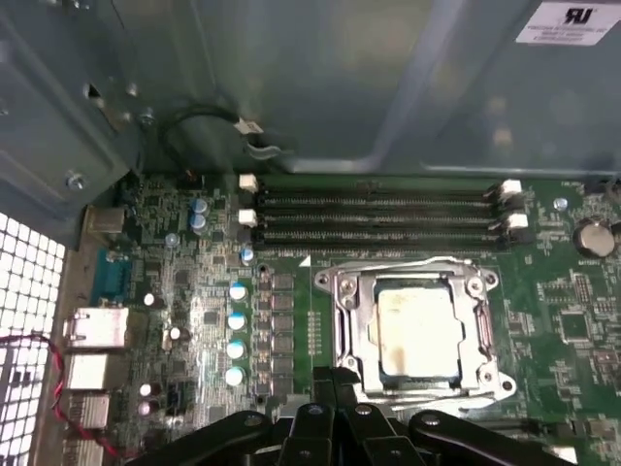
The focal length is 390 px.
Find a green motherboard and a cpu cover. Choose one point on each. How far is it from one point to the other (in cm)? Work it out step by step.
Green motherboard: at (291, 321), depth ≈ 19.5 cm
Cpu cover: at (350, 321), depth ≈ 19.9 cm
Offset in the image plane ≈ 3.0 cm
Depth offset = 19.9 - 19.5 = 0.4 cm
Total distance = √(offset in the image plane² + depth offset²) = √(3.0² + 0.4²) = 3.0 cm
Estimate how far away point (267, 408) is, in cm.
18.8
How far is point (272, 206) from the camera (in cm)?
21.5
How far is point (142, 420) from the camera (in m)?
0.182
